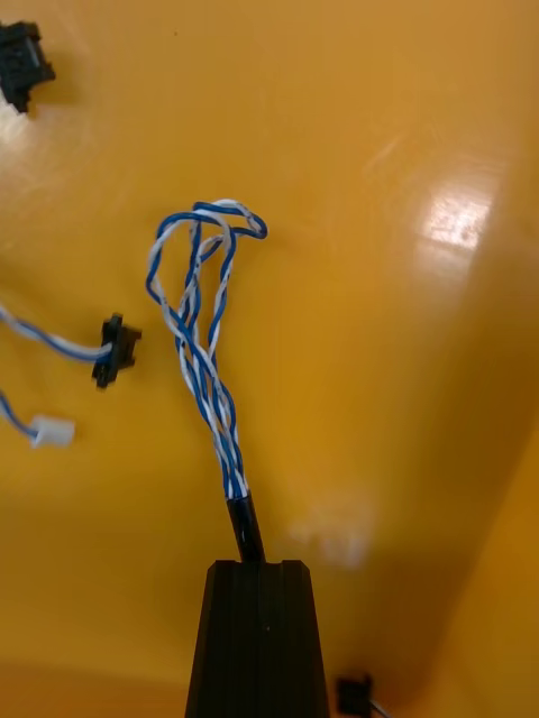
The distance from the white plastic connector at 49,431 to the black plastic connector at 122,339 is 2.8 cm.
